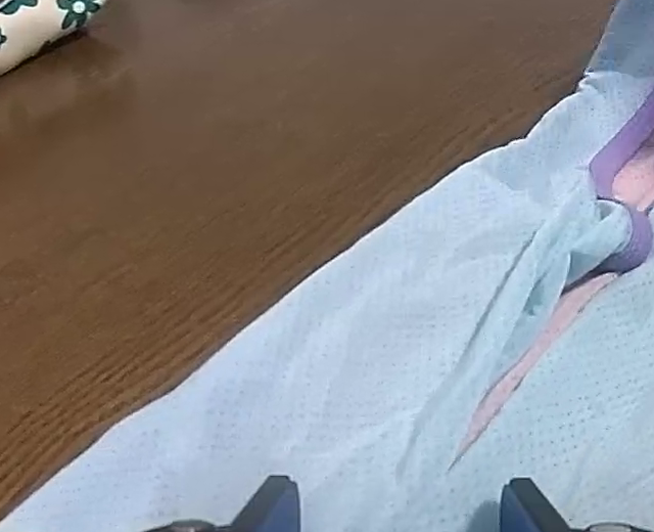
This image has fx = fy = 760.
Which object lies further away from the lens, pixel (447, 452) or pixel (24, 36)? Pixel (24, 36).
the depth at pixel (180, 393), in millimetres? 200 mm.
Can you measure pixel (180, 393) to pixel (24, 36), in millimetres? 324 mm.
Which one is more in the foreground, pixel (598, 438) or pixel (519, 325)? Pixel (598, 438).
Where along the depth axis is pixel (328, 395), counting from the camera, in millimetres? 192 mm.
